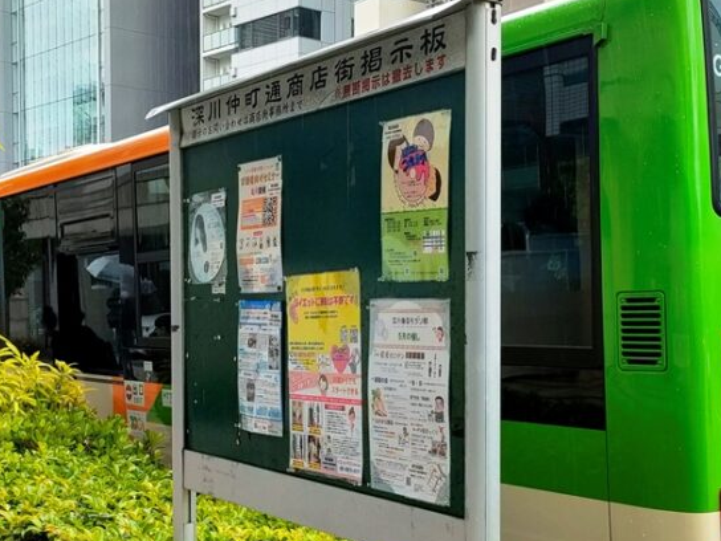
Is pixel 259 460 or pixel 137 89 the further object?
pixel 137 89

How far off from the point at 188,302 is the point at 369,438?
1.18 m

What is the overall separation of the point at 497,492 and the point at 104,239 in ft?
23.2

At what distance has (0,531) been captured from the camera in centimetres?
430

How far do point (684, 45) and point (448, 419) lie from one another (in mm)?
2012

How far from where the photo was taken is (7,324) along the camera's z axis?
1084cm

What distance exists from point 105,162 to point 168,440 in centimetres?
247

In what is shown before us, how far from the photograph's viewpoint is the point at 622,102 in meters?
4.02

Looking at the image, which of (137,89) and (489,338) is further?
(137,89)

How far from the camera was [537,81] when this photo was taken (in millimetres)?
4416

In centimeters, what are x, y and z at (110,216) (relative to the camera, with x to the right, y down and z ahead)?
(-195, -42, 888)

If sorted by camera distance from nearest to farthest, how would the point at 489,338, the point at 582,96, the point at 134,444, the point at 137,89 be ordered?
the point at 489,338
the point at 582,96
the point at 134,444
the point at 137,89

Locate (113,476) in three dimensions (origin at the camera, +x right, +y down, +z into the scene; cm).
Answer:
(-114, 95, 519)

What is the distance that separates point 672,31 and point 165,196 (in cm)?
489

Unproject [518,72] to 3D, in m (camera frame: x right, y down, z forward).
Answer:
(0.65, -0.81, 4.52)

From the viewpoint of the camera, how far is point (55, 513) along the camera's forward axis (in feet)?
14.3

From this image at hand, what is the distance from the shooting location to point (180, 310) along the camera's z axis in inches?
148

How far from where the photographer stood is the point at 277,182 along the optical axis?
323 centimetres

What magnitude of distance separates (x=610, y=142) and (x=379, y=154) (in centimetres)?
157

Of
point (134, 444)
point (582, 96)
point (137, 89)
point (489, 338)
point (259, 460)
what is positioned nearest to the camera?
point (489, 338)

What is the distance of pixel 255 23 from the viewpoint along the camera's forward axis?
5071 cm

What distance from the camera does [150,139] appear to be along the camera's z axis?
27.4ft

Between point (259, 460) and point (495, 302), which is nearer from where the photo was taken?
point (495, 302)
